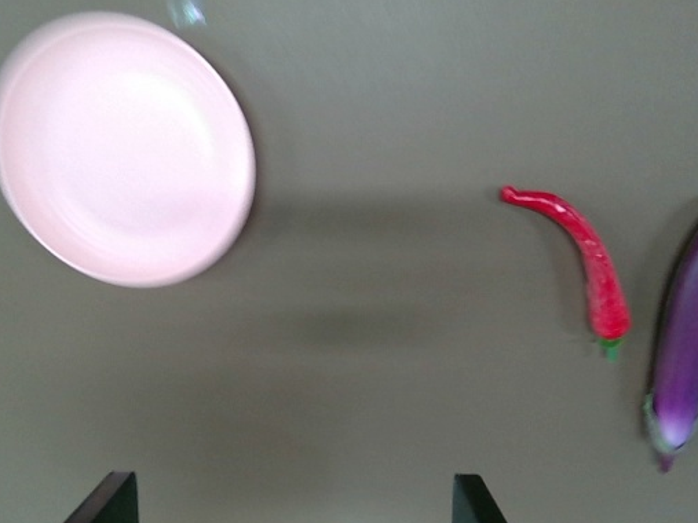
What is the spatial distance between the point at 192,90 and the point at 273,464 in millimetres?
341

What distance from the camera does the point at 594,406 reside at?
48.2 centimetres

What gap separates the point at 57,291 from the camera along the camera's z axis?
17.89 inches

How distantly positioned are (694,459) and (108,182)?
0.57 metres

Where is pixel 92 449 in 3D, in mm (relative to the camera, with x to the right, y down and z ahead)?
(-248, 182, 498)

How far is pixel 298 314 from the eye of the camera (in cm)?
45.9

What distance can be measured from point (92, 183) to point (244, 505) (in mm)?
334

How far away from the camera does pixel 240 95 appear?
0.41 meters

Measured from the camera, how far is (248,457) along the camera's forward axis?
0.50 metres

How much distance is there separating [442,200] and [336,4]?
0.545 ft

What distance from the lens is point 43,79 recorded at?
39.2cm

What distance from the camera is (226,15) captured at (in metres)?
0.40

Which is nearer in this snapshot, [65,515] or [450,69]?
[450,69]

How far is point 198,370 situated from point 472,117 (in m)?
0.32

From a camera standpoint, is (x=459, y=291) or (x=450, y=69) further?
(x=459, y=291)

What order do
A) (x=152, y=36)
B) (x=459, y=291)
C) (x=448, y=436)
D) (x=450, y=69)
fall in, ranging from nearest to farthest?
(x=152, y=36), (x=450, y=69), (x=459, y=291), (x=448, y=436)

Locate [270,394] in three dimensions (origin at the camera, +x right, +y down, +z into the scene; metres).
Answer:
(-0.072, 0.121, 0.480)

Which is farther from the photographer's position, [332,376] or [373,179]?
[332,376]

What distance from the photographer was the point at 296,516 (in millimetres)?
516

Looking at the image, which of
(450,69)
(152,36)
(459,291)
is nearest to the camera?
(152,36)

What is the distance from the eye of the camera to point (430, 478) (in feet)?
1.65

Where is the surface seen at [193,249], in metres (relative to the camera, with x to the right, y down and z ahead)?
(-0.126, -0.009, 0.427)

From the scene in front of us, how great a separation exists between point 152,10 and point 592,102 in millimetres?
337
